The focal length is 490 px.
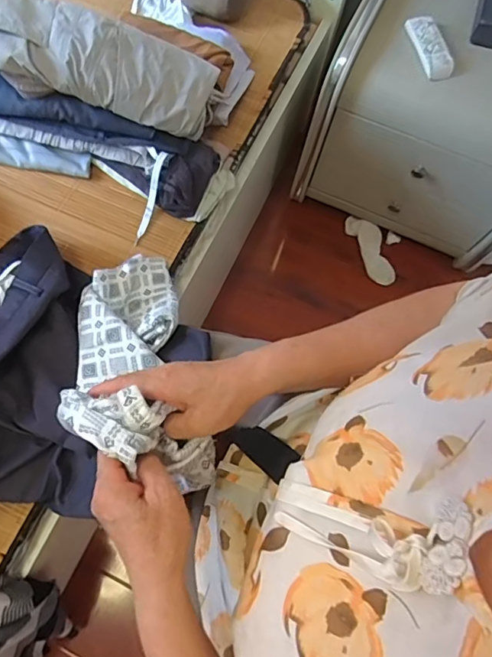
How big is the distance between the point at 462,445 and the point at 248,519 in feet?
0.783

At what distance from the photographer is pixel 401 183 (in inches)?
42.71

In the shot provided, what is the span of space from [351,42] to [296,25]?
0.409ft

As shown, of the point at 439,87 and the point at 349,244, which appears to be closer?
the point at 439,87

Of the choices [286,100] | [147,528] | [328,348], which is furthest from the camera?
[286,100]

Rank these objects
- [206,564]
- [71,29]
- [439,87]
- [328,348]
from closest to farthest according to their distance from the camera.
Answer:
[328,348]
[206,564]
[71,29]
[439,87]

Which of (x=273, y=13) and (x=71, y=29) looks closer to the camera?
(x=71, y=29)

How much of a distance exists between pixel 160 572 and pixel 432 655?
182 mm

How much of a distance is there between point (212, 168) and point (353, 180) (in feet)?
1.376

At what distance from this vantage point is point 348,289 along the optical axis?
125.9 centimetres

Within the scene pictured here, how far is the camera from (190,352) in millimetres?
637

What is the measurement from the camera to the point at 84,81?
71.1 cm

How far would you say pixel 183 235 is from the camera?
31.67 inches

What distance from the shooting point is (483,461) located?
0.278 metres

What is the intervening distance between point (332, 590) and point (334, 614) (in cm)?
1.4

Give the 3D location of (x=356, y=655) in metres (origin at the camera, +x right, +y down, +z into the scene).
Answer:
(0.057, 0.173, 0.275)

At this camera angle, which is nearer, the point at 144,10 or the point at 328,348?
the point at 328,348

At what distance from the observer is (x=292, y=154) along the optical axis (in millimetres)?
1379

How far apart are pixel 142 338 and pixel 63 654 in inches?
27.39

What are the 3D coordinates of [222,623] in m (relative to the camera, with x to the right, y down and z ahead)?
(-0.024, 0.279, 0.479)

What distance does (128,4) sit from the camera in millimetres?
980

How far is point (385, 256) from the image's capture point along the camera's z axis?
1313 mm

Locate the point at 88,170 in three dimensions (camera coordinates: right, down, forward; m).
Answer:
(-0.273, -0.273, 0.821)
